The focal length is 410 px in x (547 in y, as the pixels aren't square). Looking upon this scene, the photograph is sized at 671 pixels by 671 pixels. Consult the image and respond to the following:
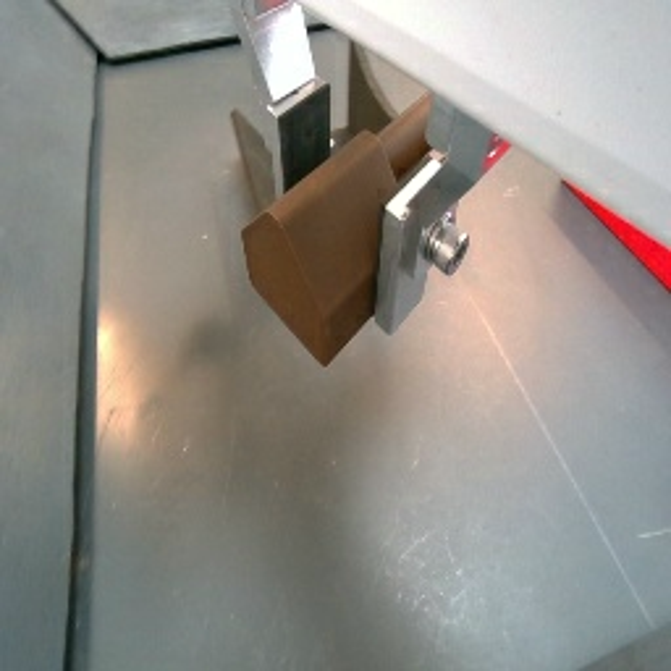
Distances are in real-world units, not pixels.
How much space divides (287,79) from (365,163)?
1.23 inches

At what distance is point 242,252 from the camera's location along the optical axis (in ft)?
0.980

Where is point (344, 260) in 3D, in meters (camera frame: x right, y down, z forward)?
(0.005, -0.016, 0.118)

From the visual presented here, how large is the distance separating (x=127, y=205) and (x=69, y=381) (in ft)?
0.448

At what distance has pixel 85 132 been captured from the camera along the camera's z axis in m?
0.352

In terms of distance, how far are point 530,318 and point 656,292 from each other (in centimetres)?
9.5

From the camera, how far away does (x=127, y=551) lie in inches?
7.84

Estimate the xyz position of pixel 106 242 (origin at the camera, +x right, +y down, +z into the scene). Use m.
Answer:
(-0.166, -0.052, 0.304)

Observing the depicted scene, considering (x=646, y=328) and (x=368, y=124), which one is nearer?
(x=646, y=328)

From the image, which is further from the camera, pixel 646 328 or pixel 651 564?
pixel 646 328

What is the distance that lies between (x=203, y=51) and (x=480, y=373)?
0.398m

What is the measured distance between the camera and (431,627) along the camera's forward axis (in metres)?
0.183

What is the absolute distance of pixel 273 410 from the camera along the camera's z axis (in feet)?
0.777

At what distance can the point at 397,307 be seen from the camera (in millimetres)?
123

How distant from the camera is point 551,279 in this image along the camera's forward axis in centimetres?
28.6

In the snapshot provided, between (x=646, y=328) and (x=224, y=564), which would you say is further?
(x=646, y=328)

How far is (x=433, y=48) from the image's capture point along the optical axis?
2.73 inches
